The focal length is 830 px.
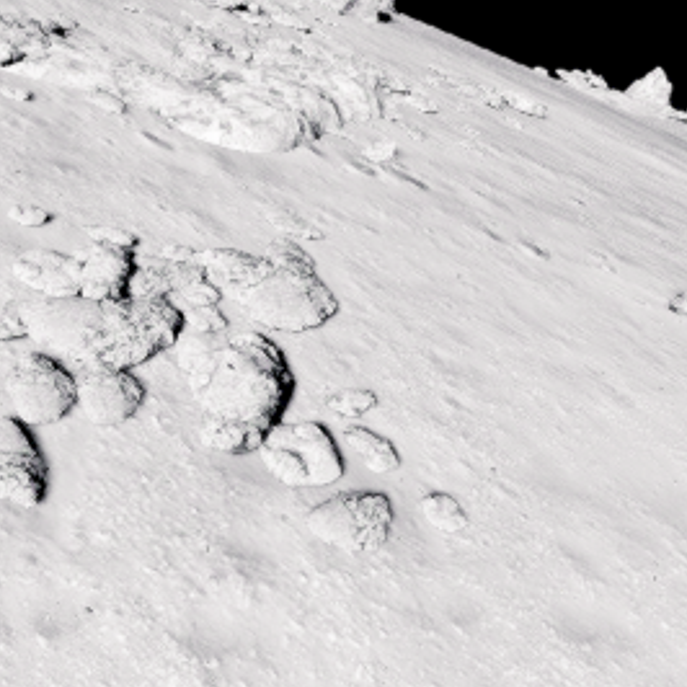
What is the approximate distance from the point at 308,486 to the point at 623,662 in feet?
12.5

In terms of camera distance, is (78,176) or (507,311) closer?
(78,176)

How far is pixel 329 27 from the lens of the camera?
29951 mm

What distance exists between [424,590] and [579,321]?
7.87m

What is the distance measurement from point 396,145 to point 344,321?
29.0ft

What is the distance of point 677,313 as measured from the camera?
17.3m

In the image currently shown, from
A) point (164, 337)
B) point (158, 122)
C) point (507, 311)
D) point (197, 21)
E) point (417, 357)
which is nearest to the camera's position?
point (164, 337)

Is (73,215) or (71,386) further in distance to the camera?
(73,215)

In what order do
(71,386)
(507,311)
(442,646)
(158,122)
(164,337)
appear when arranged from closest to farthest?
(442,646), (71,386), (164,337), (507,311), (158,122)

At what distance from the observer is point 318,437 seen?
9.84 m

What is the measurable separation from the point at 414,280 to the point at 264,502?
6.45 metres

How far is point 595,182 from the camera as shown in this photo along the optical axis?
23.5 metres

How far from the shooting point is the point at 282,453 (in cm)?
936

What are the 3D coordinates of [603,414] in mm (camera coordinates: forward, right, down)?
(13082, 3808, 1071)

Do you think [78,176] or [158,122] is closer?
[78,176]

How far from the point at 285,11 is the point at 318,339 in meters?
19.7

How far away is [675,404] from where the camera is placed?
46.5 ft

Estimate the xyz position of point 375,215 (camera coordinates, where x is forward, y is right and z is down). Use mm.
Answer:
(16102, 519, -2457)

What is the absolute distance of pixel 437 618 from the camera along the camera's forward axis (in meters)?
8.72

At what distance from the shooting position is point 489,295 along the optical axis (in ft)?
49.2

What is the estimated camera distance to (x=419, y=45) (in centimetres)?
3356

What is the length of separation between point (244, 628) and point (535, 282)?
33.8ft

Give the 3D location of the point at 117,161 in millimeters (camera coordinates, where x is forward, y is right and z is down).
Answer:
(14053, -3998, -3184)
